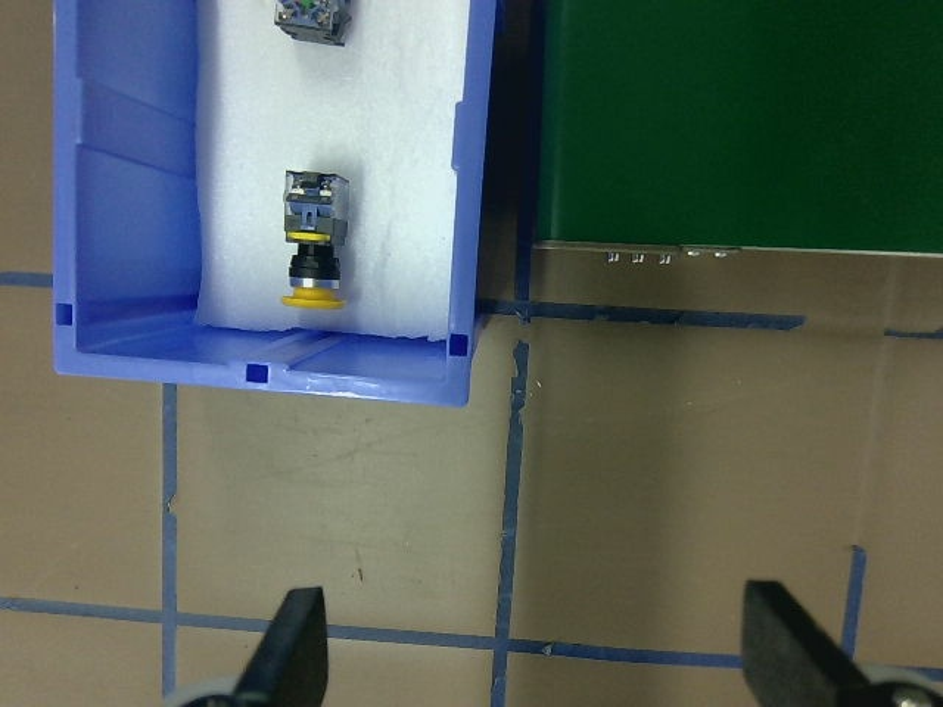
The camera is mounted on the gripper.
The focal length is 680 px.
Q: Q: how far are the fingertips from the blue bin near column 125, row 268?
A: The gap is 302 mm.
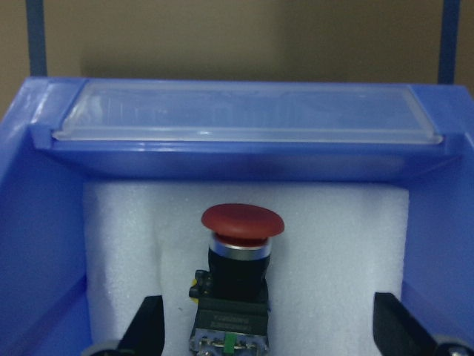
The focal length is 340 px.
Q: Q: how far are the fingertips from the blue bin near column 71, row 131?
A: The gap is 113 mm.
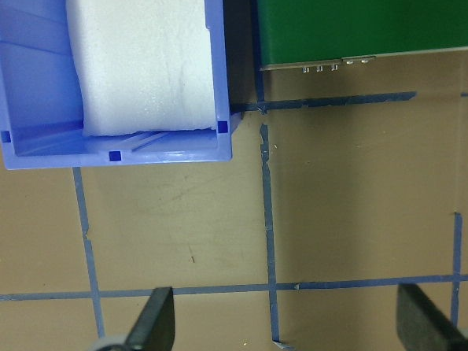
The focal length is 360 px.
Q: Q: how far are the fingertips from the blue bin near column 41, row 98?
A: The gap is 317 mm.
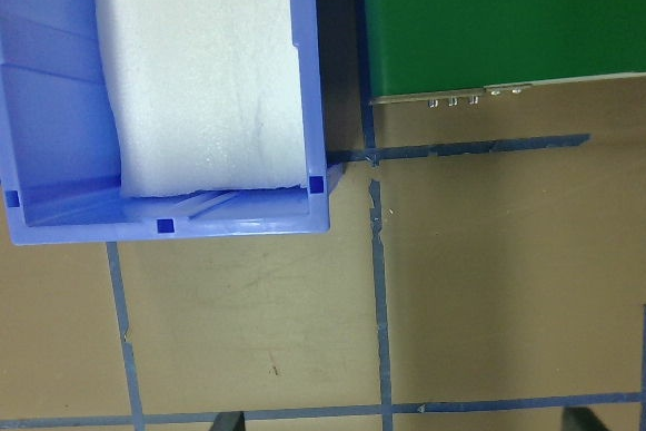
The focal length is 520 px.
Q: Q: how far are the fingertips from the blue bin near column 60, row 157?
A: The gap is 314 mm.
